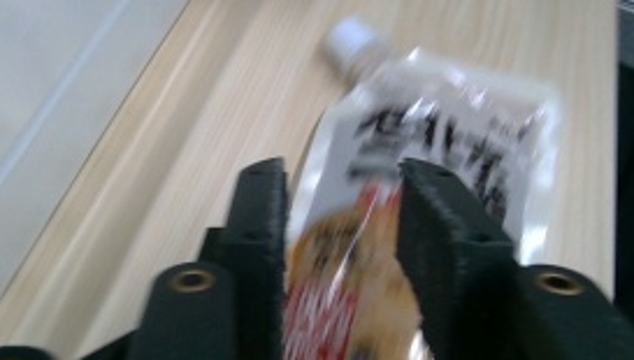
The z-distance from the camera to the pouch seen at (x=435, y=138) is 18.4 cm.
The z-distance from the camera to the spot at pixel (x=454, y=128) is 18.9 cm.
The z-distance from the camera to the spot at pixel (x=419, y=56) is 22.2 cm.
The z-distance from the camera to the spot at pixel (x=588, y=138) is 21.7 cm.
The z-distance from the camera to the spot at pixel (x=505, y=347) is 7.7 cm.
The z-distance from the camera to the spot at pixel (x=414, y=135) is 18.3 cm.
